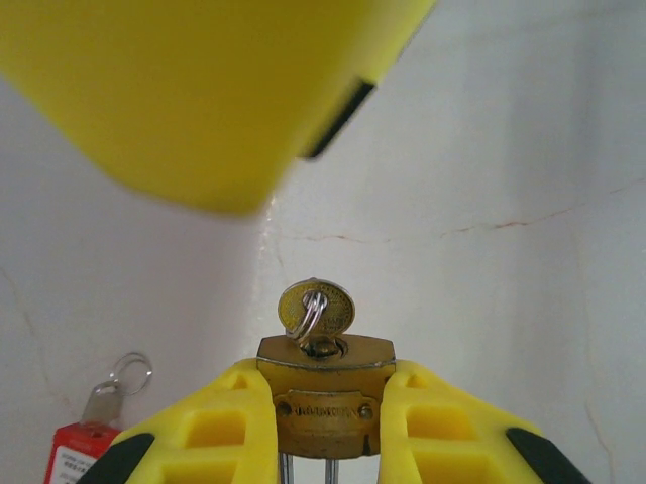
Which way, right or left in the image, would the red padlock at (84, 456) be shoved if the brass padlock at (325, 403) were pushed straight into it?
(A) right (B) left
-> B
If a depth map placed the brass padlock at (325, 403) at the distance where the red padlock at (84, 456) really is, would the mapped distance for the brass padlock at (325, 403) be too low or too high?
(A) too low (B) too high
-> B
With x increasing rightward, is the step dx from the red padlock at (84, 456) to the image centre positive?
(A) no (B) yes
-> B
